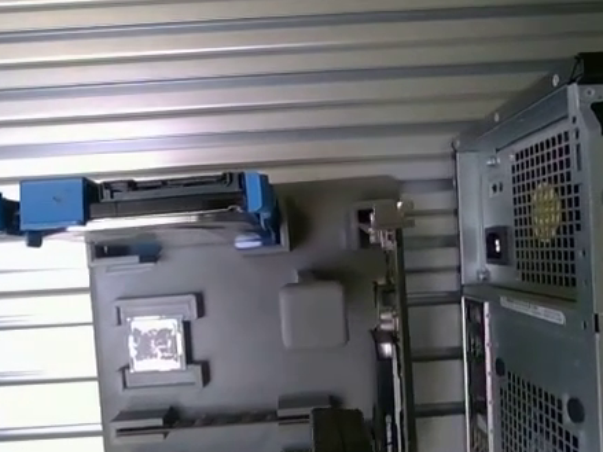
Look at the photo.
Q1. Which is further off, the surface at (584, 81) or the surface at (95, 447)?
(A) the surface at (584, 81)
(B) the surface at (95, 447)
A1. B

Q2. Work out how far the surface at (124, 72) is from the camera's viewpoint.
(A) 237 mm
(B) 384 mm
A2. B

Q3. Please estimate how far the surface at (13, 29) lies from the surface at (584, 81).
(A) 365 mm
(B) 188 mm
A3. A

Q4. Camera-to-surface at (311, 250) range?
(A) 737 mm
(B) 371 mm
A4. B

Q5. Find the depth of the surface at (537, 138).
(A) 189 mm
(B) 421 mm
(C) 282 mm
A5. C

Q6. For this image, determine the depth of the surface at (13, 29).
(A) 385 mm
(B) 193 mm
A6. A

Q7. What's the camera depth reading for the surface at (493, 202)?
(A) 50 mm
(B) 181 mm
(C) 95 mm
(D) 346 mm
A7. D

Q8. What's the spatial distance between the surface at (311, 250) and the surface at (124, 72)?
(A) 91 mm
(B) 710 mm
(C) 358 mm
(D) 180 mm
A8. D

